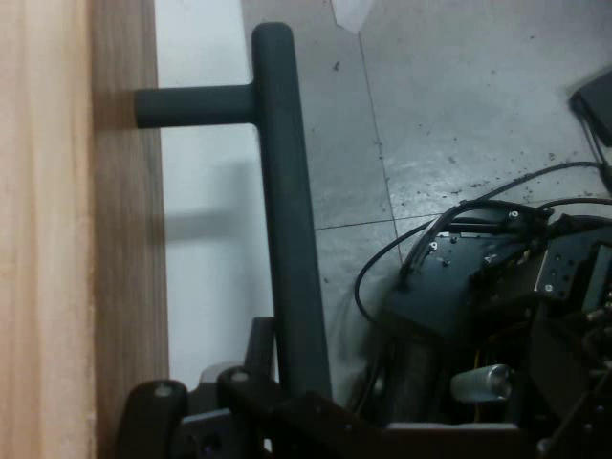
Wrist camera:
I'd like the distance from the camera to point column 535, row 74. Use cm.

Somewhere near 93.1 cm.

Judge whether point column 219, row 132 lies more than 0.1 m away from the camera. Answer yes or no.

Yes

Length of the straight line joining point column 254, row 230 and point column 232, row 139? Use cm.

Just about 4.6 cm.

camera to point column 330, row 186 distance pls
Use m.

That's 0.860 m.

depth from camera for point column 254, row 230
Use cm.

26.3 cm from the camera.

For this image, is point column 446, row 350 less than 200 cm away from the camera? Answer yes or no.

Yes

